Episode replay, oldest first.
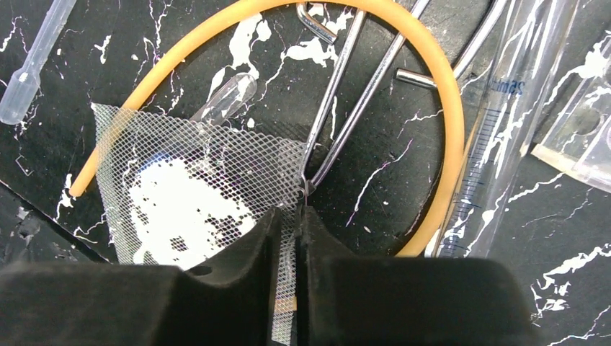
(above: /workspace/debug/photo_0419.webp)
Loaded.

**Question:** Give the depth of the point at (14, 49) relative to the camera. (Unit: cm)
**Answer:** 18 centimetres

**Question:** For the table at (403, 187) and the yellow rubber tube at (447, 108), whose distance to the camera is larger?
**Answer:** The table

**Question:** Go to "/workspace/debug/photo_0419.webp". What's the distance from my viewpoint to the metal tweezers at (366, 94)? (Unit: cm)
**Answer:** 14 centimetres

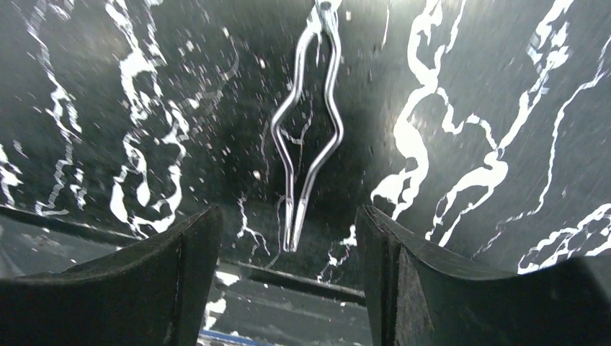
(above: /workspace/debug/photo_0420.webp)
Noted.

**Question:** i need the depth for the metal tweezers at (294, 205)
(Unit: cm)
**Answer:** 18 centimetres

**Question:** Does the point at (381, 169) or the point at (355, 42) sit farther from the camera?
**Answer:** The point at (381, 169)

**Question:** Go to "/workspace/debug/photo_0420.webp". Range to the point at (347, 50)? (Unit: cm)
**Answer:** 14 centimetres

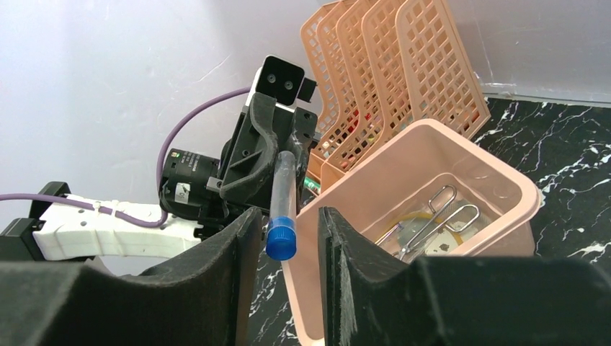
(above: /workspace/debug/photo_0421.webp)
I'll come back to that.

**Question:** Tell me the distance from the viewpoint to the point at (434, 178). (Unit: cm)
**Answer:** 49 centimetres

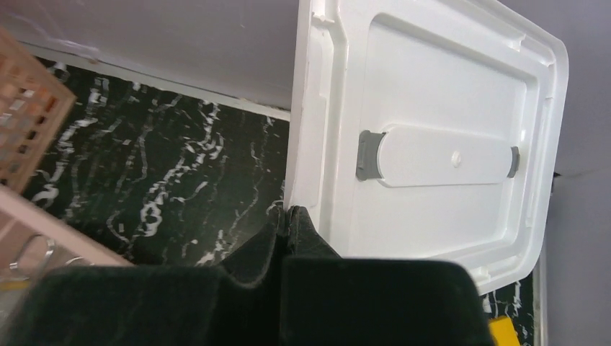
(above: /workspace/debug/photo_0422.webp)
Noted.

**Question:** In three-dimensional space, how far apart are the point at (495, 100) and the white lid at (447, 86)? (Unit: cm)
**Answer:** 5 centimetres

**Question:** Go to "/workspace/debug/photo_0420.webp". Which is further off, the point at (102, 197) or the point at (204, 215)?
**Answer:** The point at (102, 197)

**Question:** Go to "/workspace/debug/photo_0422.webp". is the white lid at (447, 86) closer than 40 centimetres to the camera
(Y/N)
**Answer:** Y

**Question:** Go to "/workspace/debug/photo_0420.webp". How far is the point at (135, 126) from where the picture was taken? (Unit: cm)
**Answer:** 16 centimetres

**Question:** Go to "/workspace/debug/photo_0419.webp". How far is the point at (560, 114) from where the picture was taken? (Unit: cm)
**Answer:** 12 centimetres

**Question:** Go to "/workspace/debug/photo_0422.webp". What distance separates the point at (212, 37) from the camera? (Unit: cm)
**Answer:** 37 centimetres

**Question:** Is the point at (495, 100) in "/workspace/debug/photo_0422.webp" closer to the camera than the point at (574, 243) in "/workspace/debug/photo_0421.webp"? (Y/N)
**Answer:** Y

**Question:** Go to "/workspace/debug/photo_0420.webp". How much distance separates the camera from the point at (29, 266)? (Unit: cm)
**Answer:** 22 centimetres

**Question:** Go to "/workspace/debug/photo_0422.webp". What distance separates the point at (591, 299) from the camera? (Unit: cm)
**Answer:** 40 centimetres

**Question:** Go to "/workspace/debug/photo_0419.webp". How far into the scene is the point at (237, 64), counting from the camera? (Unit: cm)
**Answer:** 15 centimetres

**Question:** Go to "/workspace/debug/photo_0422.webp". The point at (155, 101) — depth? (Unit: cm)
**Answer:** 44 centimetres

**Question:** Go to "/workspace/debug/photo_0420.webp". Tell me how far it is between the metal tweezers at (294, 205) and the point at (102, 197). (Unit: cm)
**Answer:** 11 centimetres

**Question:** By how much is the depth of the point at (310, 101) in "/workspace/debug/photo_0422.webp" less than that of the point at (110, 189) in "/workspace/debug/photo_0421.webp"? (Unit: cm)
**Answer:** 62 centimetres

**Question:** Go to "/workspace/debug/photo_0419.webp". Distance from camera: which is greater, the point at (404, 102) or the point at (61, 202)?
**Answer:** The point at (61, 202)

